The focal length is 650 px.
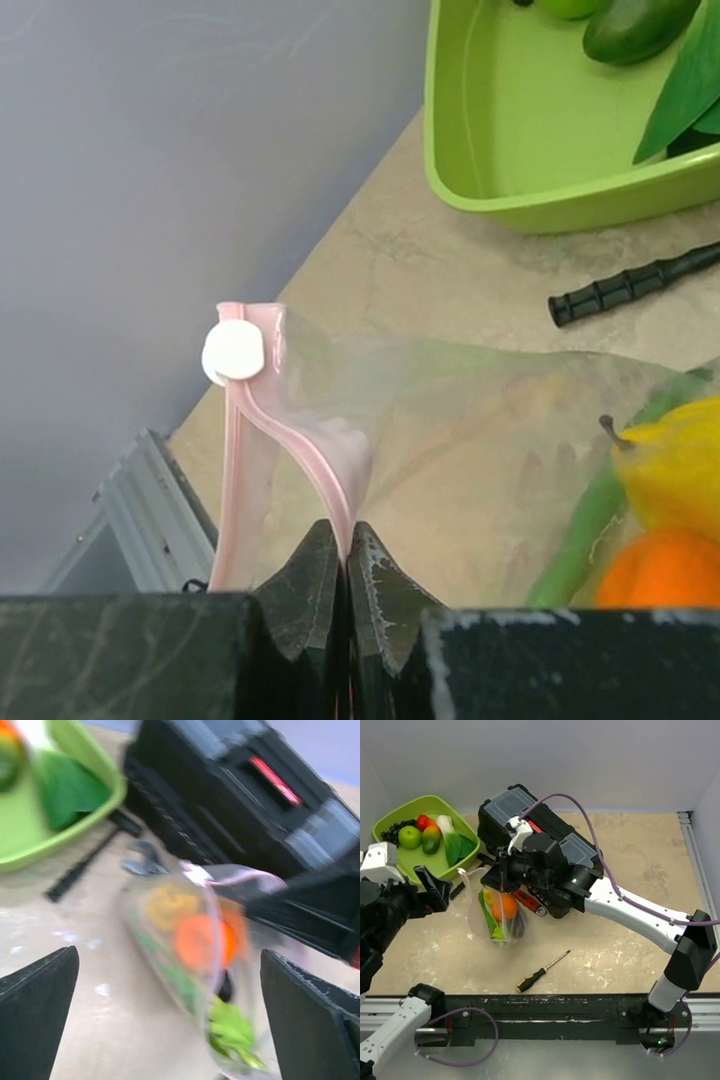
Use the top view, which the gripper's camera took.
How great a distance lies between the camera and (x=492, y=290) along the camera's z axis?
496mm

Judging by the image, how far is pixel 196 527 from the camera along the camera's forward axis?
0.59 metres

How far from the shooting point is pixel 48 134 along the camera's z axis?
0.49 meters

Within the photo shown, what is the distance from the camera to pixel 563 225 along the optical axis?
17.49 inches

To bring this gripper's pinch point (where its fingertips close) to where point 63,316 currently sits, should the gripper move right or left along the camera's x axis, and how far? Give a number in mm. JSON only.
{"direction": "left", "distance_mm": 256}

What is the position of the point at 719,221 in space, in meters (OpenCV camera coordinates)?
(0.228, -0.088, 0.414)

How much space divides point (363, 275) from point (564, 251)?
181 mm

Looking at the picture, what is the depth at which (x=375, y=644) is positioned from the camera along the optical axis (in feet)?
0.24

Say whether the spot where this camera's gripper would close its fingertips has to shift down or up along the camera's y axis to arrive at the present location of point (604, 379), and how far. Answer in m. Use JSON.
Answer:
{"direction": "up", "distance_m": 0.025}

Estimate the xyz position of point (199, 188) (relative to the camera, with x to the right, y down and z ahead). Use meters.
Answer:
(-0.142, -0.151, 0.572)

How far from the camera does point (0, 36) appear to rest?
439 mm

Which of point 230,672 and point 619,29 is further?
point 619,29

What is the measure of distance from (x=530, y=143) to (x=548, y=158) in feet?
0.08

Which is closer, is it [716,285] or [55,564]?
[716,285]

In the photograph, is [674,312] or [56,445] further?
[56,445]

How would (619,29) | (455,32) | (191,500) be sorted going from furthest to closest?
(191,500)
(455,32)
(619,29)

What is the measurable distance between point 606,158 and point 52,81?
15.99 inches

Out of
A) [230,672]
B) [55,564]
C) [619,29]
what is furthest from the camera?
[55,564]

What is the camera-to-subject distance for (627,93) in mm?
483

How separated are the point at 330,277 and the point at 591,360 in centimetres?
26.9

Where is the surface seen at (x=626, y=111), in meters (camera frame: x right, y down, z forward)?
(0.195, -0.182, 0.478)

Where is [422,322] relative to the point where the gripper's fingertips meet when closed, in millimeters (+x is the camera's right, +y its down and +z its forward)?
(53, -68, 378)

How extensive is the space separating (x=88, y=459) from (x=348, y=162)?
399 millimetres

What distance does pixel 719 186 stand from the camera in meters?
0.39

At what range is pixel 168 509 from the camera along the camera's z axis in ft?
2.03

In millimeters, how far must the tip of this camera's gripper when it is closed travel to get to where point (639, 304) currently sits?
343

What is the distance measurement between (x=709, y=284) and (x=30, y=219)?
0.49 metres
